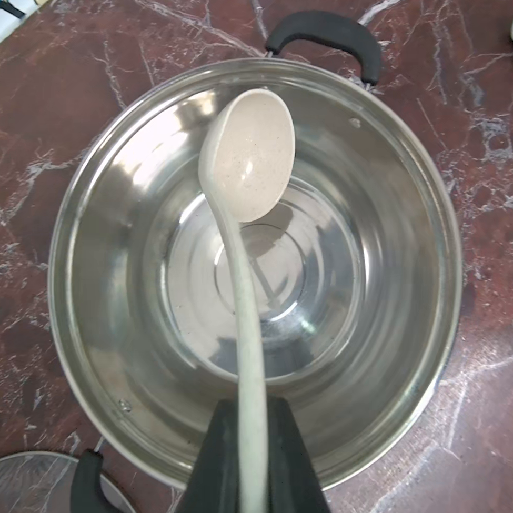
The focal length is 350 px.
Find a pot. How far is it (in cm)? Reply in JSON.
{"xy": [354, 250], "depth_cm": 32.9}
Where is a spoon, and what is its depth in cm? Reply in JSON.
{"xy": [245, 160], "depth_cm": 25.8}
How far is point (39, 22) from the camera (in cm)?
44.2
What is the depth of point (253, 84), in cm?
26.7
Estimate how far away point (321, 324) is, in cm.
31.8
